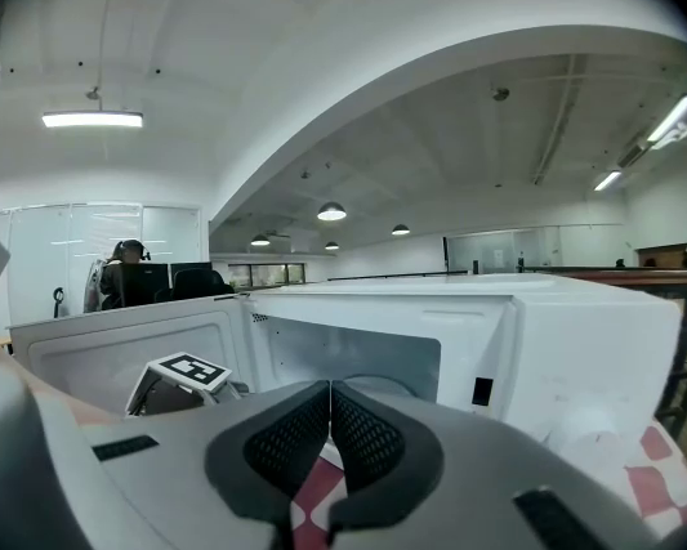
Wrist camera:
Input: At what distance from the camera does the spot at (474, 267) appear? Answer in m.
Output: 5.176 m
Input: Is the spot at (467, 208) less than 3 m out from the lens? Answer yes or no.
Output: no
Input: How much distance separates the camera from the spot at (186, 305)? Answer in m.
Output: 0.222 m
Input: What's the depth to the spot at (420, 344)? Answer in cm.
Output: 39.5 cm
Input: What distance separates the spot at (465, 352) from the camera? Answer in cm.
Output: 11.6 cm
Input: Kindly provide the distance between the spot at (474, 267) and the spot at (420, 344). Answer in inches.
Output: 238.2 in
